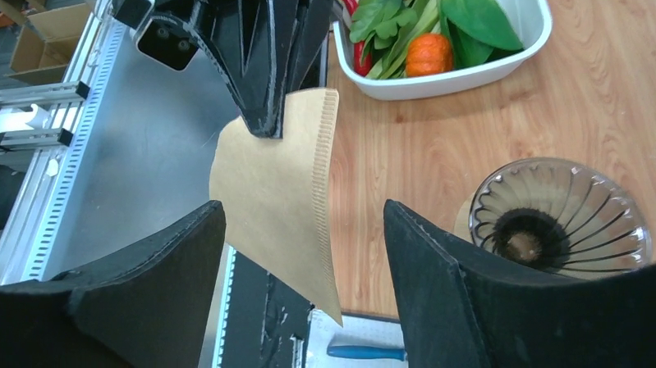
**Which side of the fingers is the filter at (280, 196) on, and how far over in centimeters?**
The lateral move that lines the hand up with the filter at (280, 196) is 0.5 centimetres left.

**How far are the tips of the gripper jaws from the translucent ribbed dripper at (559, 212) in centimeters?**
The translucent ribbed dripper at (559, 212) is located 25.6 centimetres from the end effector's fingertips.

